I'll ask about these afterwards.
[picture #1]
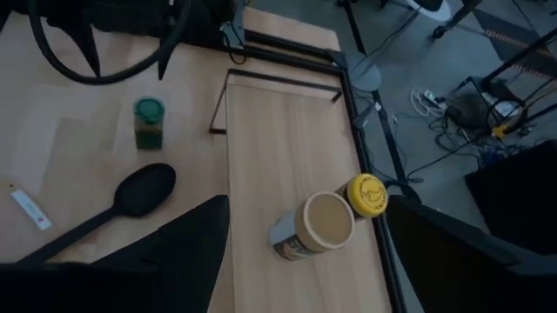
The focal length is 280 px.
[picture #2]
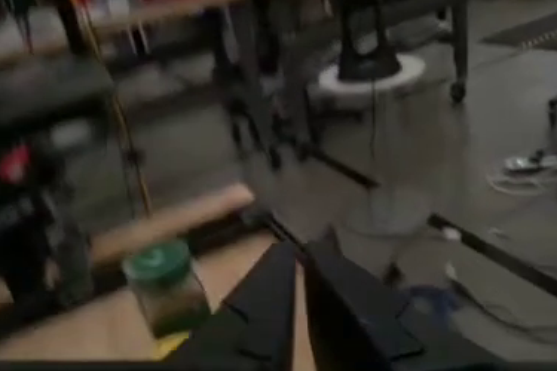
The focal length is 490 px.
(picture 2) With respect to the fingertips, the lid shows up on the left side of the frame.
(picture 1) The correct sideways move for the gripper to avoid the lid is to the left.
